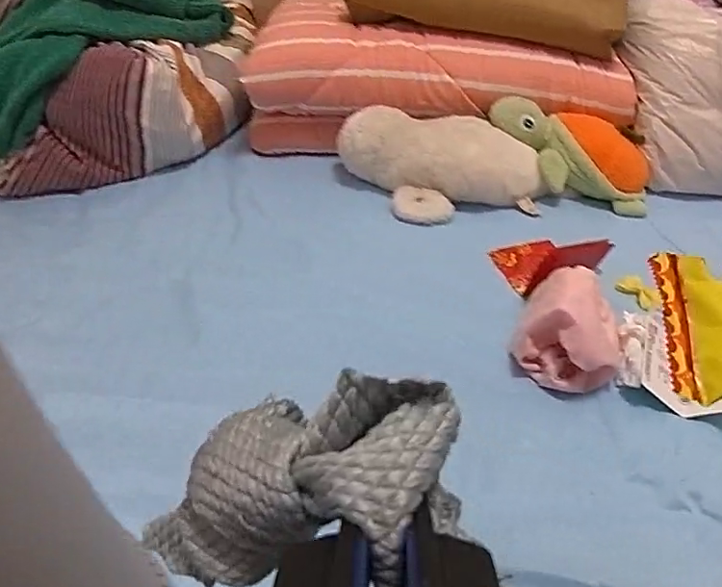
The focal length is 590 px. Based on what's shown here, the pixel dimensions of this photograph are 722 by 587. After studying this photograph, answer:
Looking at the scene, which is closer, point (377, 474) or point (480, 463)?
point (377, 474)

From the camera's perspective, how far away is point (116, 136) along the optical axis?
85.7 centimetres

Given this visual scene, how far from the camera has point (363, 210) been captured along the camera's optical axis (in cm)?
79.2

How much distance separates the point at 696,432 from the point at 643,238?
0.334 meters

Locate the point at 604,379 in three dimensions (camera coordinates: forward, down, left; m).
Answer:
(0.513, 0.077, -0.226)

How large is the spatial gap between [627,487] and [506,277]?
0.293 metres

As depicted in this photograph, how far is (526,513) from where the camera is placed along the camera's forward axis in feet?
1.393

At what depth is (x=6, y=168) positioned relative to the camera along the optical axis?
2.869 feet

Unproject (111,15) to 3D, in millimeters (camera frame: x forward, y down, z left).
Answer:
(850, -471, 417)

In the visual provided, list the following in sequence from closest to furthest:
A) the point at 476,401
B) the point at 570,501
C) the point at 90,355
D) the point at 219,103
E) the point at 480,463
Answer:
the point at 570,501
the point at 480,463
the point at 476,401
the point at 90,355
the point at 219,103

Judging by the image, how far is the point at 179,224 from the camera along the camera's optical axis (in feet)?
2.586

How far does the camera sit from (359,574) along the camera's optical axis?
0.281 ft

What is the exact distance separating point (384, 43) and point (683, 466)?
69.5cm

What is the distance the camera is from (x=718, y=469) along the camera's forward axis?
443 mm

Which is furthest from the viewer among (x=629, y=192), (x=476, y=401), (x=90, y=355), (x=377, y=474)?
(x=629, y=192)

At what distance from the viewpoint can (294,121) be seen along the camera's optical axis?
0.895m

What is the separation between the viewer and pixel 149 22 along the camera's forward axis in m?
0.879

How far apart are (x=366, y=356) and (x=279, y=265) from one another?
189 millimetres

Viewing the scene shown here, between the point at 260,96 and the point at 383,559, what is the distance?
844 millimetres

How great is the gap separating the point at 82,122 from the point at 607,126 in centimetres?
80.1

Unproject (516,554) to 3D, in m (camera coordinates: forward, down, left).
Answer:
(0.396, 0.192, -0.115)

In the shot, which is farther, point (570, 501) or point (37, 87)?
point (37, 87)

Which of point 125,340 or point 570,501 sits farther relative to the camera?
point 125,340
